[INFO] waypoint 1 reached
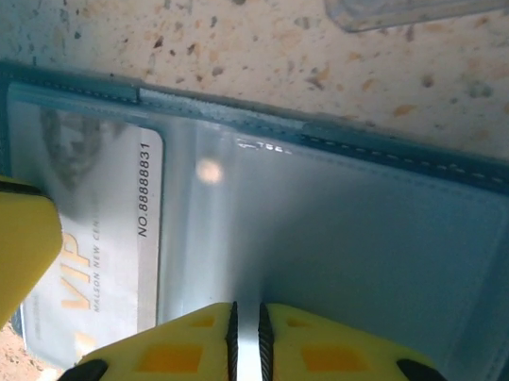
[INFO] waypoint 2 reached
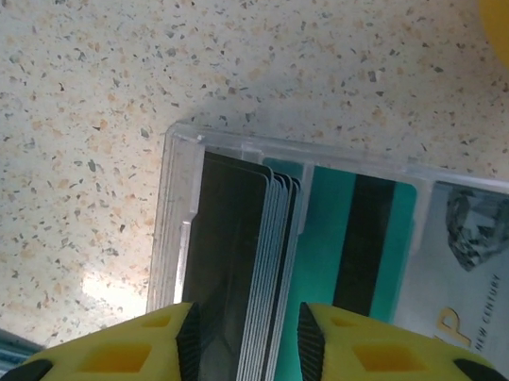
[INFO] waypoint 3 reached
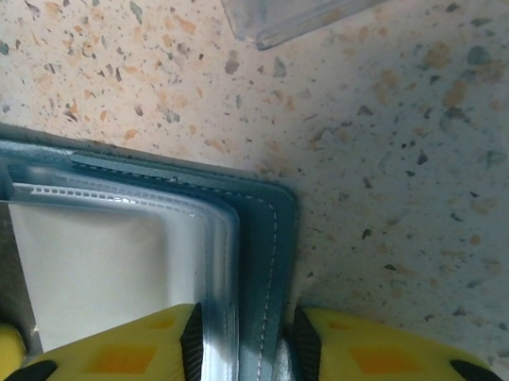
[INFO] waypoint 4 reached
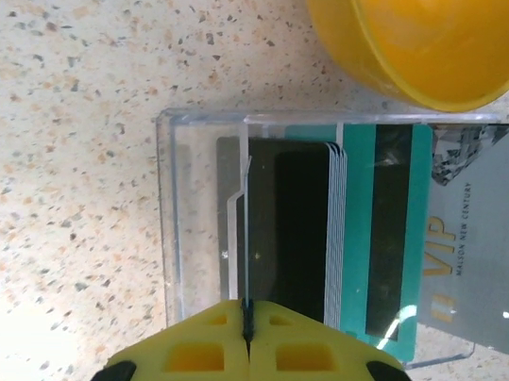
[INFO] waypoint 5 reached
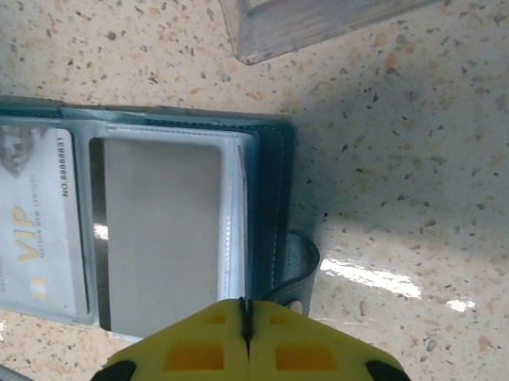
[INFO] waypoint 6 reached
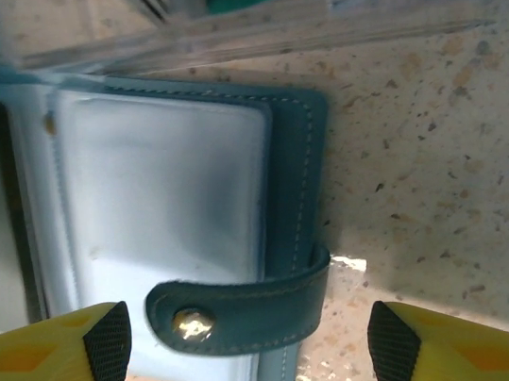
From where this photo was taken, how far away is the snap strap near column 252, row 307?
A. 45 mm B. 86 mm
B.
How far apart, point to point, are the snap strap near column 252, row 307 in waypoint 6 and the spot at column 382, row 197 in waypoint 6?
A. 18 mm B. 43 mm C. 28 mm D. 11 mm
B.
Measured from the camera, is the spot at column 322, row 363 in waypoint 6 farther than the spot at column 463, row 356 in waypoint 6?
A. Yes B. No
A.
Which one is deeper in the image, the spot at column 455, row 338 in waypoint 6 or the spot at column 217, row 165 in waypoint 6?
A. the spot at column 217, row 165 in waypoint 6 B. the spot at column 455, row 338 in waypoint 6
A.
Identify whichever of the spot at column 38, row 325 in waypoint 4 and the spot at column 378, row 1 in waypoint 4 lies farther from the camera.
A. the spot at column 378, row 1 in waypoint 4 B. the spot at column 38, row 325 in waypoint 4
A.
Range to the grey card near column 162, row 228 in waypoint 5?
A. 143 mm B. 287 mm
A.
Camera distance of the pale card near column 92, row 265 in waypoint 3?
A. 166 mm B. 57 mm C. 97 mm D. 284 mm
C.
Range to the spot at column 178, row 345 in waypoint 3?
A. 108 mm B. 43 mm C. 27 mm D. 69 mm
D.
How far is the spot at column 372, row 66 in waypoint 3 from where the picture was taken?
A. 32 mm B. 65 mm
B.
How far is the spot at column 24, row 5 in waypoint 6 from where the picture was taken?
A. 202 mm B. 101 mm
B.
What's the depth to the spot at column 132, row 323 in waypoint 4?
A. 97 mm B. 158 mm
B.
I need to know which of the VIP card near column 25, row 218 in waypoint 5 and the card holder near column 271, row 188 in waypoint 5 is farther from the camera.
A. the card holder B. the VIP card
B.
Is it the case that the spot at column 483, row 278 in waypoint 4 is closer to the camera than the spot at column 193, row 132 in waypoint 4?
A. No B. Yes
B.
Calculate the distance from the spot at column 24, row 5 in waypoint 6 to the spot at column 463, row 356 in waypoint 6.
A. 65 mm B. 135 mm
B.
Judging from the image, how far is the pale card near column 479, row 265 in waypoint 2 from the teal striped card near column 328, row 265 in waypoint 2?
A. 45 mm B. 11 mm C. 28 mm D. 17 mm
A.
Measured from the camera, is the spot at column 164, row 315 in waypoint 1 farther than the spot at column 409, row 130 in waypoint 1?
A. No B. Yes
B.
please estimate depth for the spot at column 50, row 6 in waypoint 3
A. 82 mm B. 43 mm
A.
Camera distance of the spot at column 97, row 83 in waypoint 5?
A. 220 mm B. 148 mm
B.
